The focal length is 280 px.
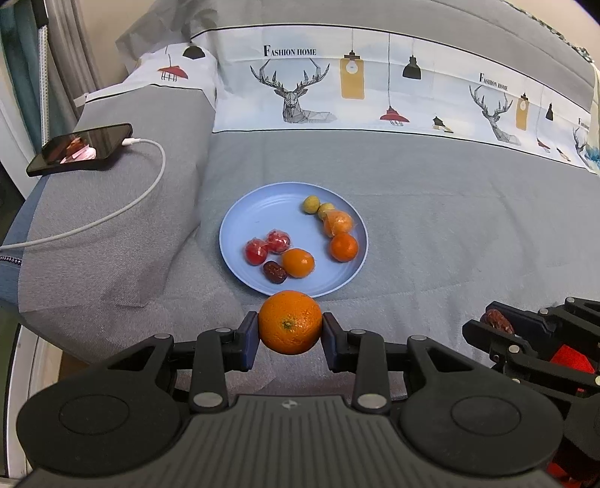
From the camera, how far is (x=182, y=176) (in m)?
0.326

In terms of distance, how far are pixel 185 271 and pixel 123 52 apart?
2.370 ft

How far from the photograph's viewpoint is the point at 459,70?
1.836ft

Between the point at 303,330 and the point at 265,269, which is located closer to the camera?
the point at 303,330

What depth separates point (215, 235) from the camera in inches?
15.41

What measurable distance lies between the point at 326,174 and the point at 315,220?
121mm

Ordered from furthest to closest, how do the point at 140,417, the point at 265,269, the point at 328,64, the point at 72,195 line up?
the point at 328,64 → the point at 265,269 → the point at 72,195 → the point at 140,417

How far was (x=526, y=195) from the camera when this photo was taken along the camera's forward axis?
0.474 meters

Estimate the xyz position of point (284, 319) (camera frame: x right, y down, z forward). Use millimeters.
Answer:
(-4, 34, 135)

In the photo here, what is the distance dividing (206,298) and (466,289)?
35.4 cm

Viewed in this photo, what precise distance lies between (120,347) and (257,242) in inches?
8.34

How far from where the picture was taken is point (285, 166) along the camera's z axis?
496mm

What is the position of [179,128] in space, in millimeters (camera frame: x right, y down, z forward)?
(-167, -179, 359)

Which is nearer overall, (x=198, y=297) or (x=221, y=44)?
(x=198, y=297)

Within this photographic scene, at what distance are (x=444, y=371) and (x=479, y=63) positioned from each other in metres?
0.892

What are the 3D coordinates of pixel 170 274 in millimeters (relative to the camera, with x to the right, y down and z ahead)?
(-137, 27, 292)

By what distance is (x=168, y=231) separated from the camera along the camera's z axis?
11.25 inches

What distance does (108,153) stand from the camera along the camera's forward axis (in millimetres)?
250

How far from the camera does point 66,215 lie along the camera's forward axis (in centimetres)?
21.4

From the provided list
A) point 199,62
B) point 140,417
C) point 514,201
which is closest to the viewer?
point 140,417

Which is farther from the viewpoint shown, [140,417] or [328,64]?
[328,64]

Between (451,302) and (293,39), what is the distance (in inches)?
25.45

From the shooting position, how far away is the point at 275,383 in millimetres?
286
